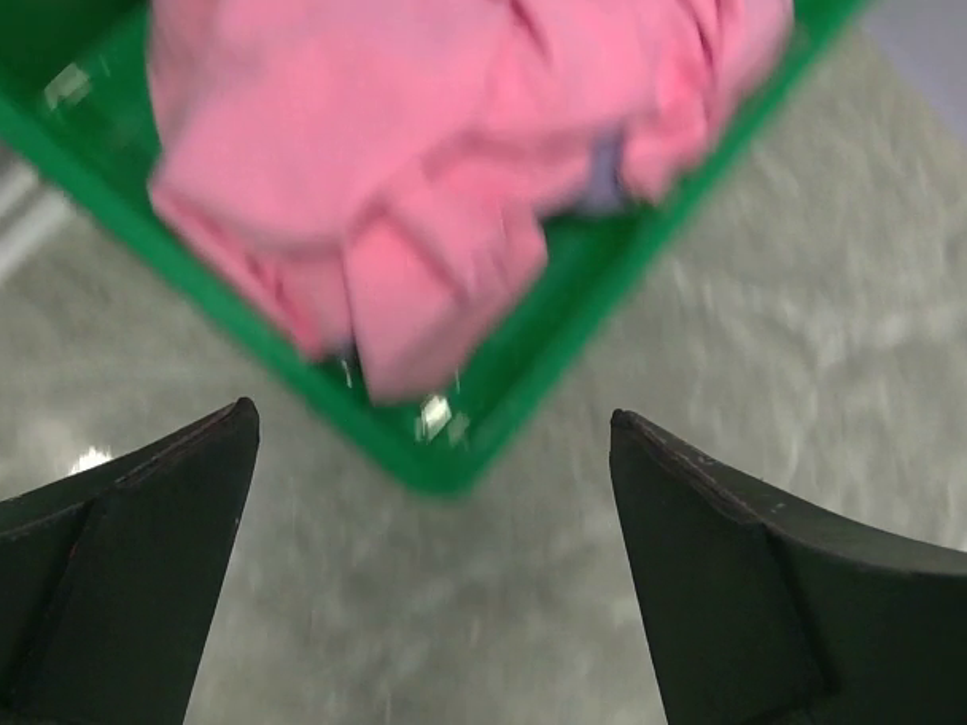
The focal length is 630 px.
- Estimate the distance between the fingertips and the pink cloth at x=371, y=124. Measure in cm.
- 11.6 cm away.
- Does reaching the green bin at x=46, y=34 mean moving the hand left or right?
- Left, judging by the image.
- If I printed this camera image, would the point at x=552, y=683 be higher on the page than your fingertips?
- No.
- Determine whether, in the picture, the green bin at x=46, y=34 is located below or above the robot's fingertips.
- The green bin at x=46, y=34 appears above the robot's fingertips in the picture.
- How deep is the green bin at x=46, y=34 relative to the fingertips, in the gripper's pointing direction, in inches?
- 6.4 in ahead.
